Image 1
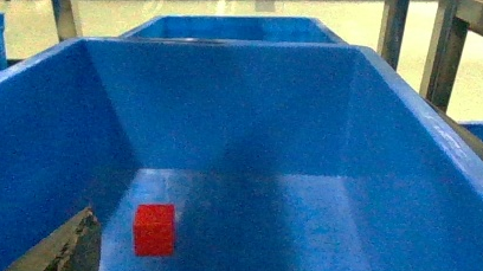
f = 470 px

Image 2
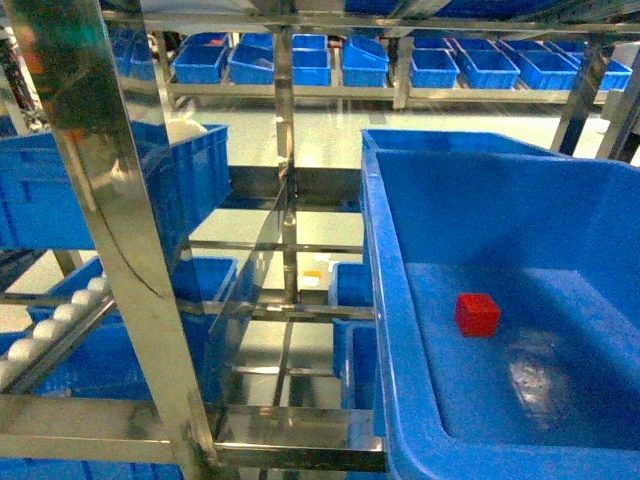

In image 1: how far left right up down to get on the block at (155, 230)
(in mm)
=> 104 millimeters to the left; 235 millimeters down
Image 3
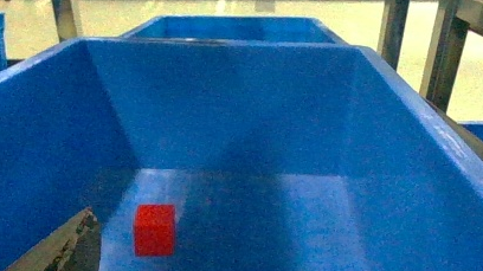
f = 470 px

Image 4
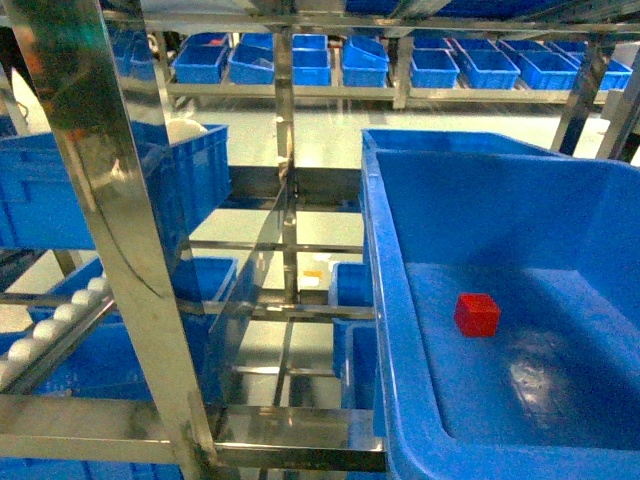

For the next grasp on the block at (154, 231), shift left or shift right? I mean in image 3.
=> left
